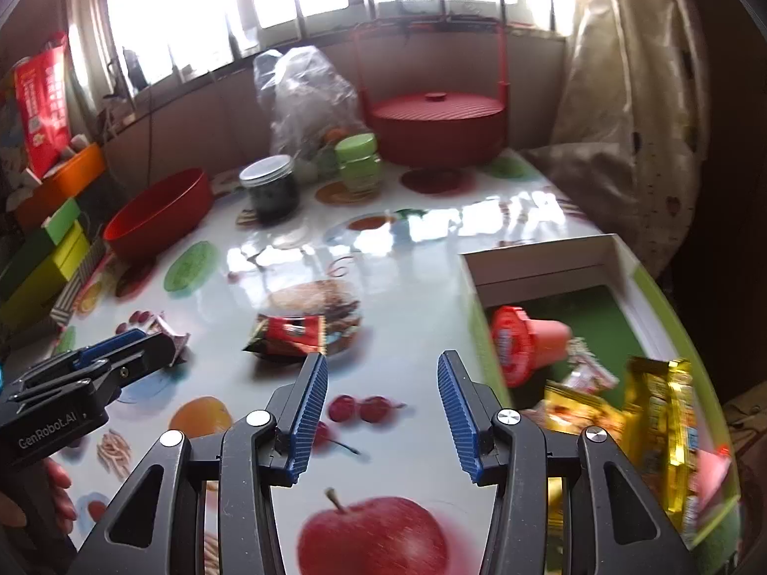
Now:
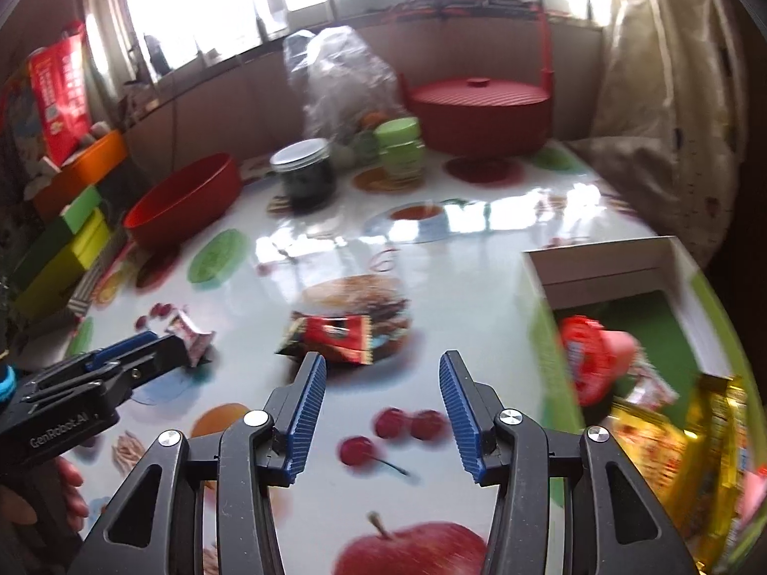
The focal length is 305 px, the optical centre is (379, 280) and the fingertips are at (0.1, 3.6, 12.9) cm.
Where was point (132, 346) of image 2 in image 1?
[120, 344]
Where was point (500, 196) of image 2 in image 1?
[453, 204]
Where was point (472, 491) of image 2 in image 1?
[417, 468]
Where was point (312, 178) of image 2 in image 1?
[277, 193]
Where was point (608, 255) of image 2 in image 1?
[548, 254]
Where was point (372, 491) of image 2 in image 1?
[328, 469]
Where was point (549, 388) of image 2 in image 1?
[484, 374]
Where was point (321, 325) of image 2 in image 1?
[282, 325]
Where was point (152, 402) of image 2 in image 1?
[133, 400]
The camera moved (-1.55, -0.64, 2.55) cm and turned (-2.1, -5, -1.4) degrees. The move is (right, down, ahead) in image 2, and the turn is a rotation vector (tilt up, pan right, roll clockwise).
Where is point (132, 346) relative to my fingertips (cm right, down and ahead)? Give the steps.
Match in image 1: (120, 344)
Lens distortion: too large to triangulate
Depth by eye ~ 15.2 cm
Right of the camera ~ -16.7 cm
Down from the camera ~ 4.5 cm
Offset = (right, down, depth) - fingertips = (-16.7, 4.5, 15.2) - (0.1, 3.6, 12.9) = (-16.8, 0.9, 2.3) cm
Would closing now pinch that exact spot? no
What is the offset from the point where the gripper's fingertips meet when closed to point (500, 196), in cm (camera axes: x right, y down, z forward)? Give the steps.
Match in image 1: (453, 204)
Lens distortion: too large to triangulate
Depth by eye ~ 28.8 cm
Right of the camera ~ 12.4 cm
Down from the camera ~ -8.7 cm
Offset = (right, down, depth) - fingertips = (12.4, -8.7, 28.8) - (0.1, 3.6, 12.9) = (12.3, -12.3, 15.9) cm
Would closing now pinch that exact spot? no
